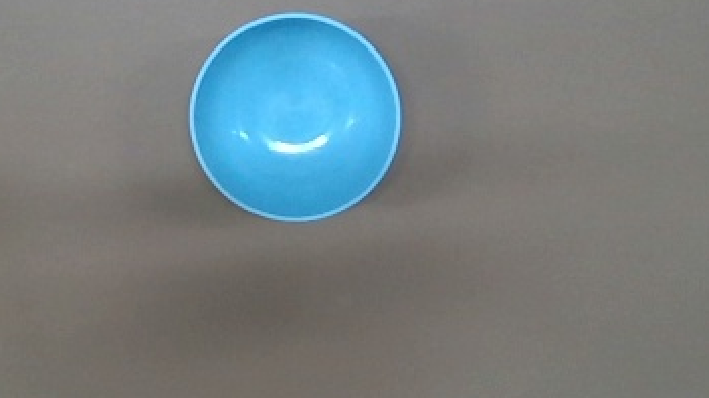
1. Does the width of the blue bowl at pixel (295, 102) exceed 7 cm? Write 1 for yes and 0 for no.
1
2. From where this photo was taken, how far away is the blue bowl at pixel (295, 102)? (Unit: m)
Around 0.54 m
